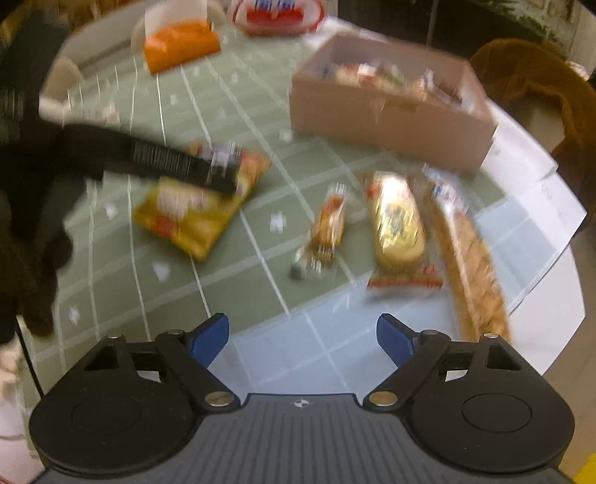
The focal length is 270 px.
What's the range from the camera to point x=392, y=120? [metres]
0.227 metres.
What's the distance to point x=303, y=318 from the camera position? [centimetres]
18.1 centimetres.
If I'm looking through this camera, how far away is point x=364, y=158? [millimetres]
253 millimetres.
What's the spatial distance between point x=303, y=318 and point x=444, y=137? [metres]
0.205 metres.
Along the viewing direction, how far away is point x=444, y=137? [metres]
0.221 metres.
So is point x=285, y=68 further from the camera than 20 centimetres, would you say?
Yes.
